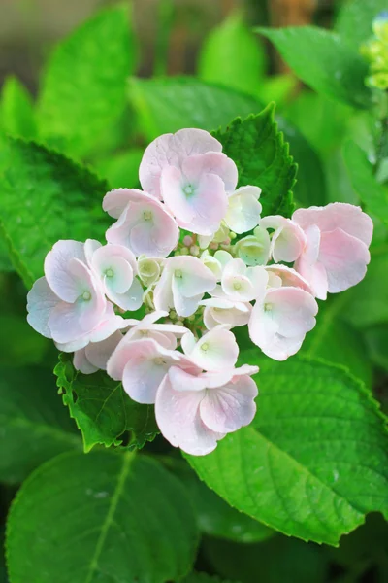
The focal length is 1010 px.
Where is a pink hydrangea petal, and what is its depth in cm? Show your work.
Position in the image: (173, 154)
Edge pixels: (139, 177), (207, 132)
Size in pixels = sqrt((207 - 139)**2 + (177 - 132)**2) = 82 px
Actual size ~ 3.0 cm
Depth = focal length * actual size / size in pixels = 1010 * 3.0 / 82 = 37.0 cm
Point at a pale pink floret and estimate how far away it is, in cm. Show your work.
Position in the image: (70, 300)
Edge pixels: (55, 244), (82, 347)
Size in pixels = sqrt((82 - 55)**2 + (347 - 244)**2) = 106 px
Actual size ~ 3.7 cm
Depth = focal length * actual size / size in pixels = 1010 * 3.7 / 106 = 35.3 cm
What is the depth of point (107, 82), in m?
0.64
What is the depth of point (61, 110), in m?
0.65
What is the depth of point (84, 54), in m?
0.65
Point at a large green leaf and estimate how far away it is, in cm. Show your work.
Position in the image: (218, 114)
Edge pixels: (131, 81), (321, 170)
Size in pixels = sqrt((321 - 131)**2 + (170 - 81)**2) = 210 px
Actual size ~ 11.1 cm
Depth = focal length * actual size / size in pixels = 1010 * 11.1 / 210 = 53.4 cm
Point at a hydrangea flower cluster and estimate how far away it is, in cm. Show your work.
Position in the image: (193, 287)
Edge pixels: (65, 351), (359, 208)
Size in pixels = sqrt((359 - 65)**2 + (351 - 208)**2) = 327 px
Actual size ~ 11.7 cm
Depth = focal length * actual size / size in pixels = 1010 * 11.7 / 327 = 36.1 cm
